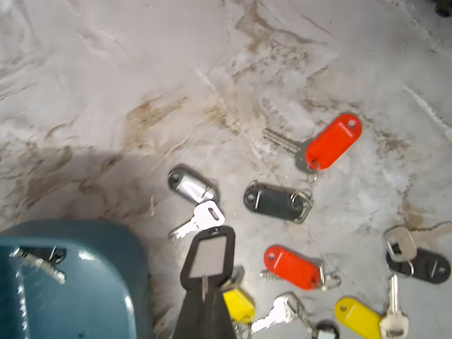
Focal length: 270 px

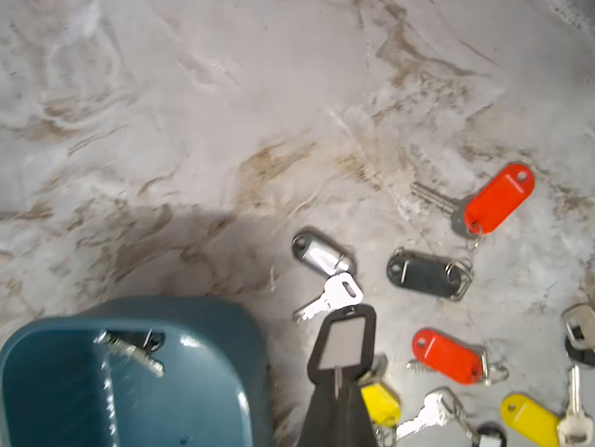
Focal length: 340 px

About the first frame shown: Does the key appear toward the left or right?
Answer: Right
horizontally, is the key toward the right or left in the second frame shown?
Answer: Right
